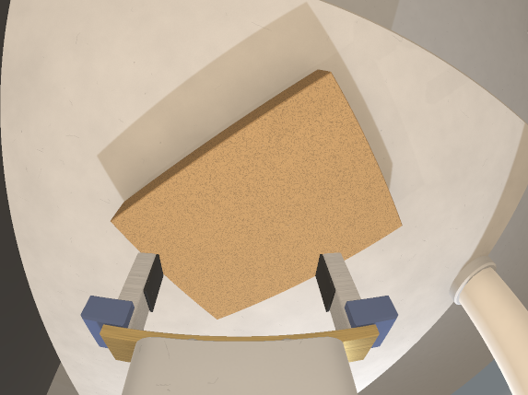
pixel [110, 20] gripper-relative location (centimeters; positive means left and down and forward):
10.7, -14.5, 11.2
fingertips to pixel [384, 98] (centimeters; count left and down and forward as positive):
-12.7, -7.8, 11.1
the box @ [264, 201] distance from fingertips (centimeters):
7.7
pixel [209, 217] sideways distance from gripper (centimeters; use signs: + is left):
2.4
gripper approach distance pixel [209, 217] (centimeters):
7.5
